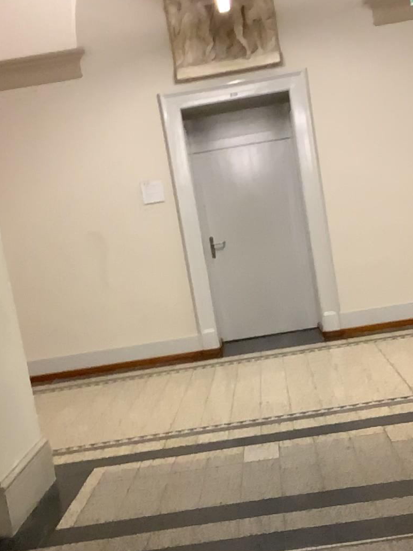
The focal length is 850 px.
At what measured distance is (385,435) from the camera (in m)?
4.50

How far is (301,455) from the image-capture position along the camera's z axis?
173 inches

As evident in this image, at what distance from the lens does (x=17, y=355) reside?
465cm

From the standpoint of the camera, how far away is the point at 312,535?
339cm

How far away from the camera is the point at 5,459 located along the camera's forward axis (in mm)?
4262
